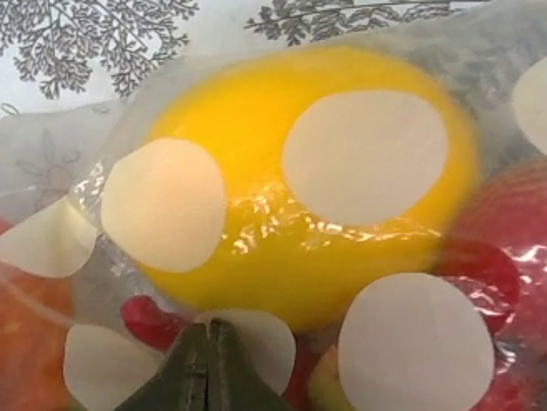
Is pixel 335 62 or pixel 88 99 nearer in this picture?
pixel 335 62

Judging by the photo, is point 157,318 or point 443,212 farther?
point 157,318

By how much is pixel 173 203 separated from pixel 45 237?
0.036m

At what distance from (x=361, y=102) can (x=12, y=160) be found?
0.128 m

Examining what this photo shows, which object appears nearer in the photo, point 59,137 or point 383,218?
point 383,218

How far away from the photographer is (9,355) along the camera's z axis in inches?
5.54

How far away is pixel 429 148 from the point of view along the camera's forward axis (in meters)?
0.123

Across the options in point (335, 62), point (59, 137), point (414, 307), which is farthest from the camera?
point (59, 137)

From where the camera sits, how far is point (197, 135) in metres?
0.137

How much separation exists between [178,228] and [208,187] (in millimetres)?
10

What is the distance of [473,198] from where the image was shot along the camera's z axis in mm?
120

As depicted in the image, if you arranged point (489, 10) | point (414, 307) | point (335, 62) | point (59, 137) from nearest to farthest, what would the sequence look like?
1. point (414, 307)
2. point (335, 62)
3. point (489, 10)
4. point (59, 137)

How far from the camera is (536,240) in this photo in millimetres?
113

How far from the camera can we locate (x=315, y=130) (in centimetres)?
12.8

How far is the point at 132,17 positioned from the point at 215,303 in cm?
10.4

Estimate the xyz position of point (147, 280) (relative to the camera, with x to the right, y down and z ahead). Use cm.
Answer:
(-2.7, 1.6, 13.8)

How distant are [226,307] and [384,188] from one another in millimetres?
39

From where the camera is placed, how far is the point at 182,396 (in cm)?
9.6

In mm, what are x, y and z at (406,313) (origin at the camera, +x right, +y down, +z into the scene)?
(24, 20, 119)

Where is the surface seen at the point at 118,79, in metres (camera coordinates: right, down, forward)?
(-0.048, -0.039, 0.201)

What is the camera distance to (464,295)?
4.56 inches

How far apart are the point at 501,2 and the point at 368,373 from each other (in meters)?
0.103

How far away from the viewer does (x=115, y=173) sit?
0.143 meters
